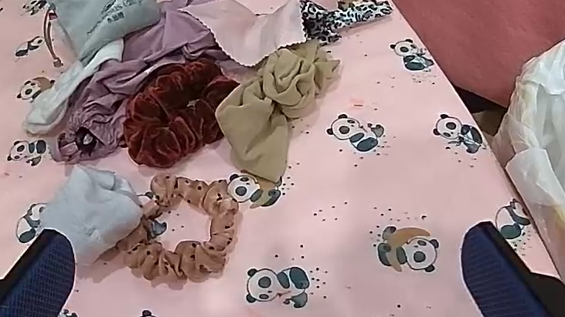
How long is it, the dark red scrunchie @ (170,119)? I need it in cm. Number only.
8.3
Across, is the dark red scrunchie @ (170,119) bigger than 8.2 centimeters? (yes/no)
No
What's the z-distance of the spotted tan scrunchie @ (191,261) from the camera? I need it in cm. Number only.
24.8
